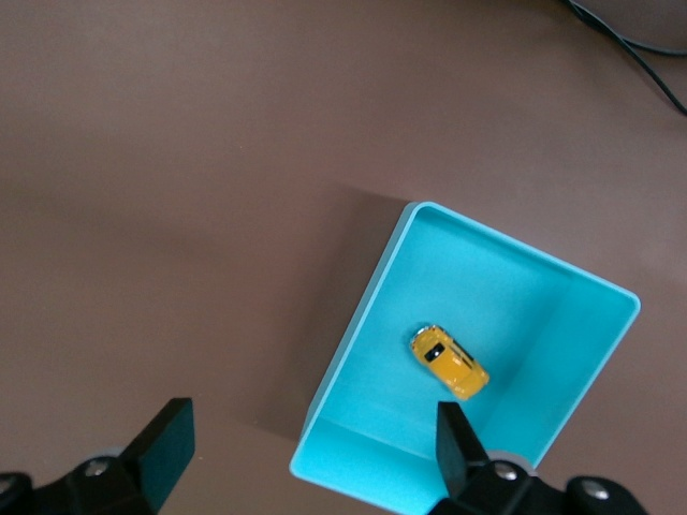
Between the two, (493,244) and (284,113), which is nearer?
(284,113)

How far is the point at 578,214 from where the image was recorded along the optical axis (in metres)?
0.47

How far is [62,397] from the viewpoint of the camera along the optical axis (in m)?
0.53

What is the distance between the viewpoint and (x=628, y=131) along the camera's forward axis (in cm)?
45.0

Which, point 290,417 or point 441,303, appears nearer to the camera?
point 441,303

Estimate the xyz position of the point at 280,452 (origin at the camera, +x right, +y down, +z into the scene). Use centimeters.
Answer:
(-8.6, 25.5, 54.6)

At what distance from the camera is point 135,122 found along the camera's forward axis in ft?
1.48

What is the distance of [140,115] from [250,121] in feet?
0.40

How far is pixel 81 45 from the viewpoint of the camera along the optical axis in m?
0.43

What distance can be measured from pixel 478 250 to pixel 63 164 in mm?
478

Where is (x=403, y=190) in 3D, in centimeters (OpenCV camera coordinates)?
(6.4, -7.7, 46.6)

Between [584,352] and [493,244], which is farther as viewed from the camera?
[493,244]

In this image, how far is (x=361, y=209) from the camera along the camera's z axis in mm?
471

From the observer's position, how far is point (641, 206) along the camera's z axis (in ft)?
1.54

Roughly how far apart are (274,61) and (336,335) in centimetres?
31.6

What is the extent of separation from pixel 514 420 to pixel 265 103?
0.45m

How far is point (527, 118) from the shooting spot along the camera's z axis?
1.467 ft
